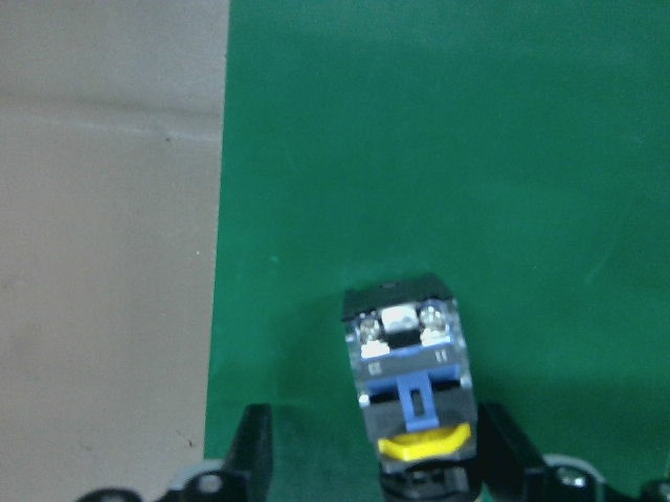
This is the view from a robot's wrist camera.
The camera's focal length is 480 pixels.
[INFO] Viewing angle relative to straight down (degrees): 9
